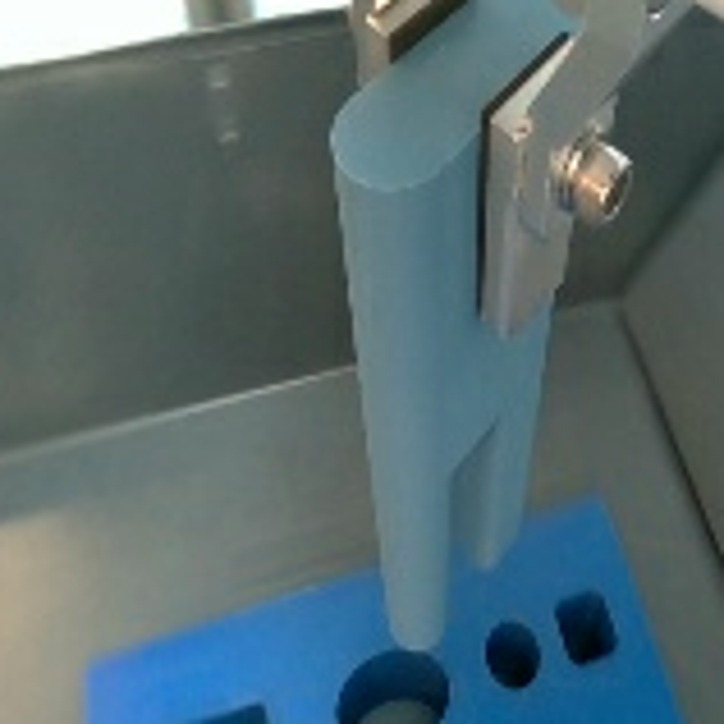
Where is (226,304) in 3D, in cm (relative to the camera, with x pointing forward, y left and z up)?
(39.2, 7.1, 2.3)

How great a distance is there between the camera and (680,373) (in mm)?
390

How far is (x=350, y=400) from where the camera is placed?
0.413 m

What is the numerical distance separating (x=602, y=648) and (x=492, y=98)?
0.795ft

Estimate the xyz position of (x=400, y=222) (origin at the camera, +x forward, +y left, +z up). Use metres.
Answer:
(0.117, -0.007, 0.017)

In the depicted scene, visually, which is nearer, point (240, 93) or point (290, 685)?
point (290, 685)

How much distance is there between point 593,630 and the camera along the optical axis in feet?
1.018

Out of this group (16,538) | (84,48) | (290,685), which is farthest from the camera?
(16,538)

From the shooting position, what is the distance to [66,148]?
13.36 inches

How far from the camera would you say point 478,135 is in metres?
0.117

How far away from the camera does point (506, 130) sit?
0.376ft

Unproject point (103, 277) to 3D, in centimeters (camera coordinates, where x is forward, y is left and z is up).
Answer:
(37.2, 12.8, 3.2)

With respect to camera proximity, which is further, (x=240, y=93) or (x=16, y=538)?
(x=16, y=538)

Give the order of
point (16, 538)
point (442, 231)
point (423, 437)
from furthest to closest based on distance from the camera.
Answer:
point (16, 538)
point (423, 437)
point (442, 231)

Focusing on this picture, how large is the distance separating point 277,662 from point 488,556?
0.109 metres

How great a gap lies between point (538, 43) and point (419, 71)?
22mm

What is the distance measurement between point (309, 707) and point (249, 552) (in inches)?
3.93

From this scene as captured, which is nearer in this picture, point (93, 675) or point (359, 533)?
point (93, 675)

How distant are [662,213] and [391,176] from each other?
349 millimetres

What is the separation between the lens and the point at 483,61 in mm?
125

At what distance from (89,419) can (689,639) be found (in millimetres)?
330

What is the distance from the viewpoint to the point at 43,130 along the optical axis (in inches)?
13.14

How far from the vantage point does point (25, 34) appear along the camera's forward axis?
33.6cm
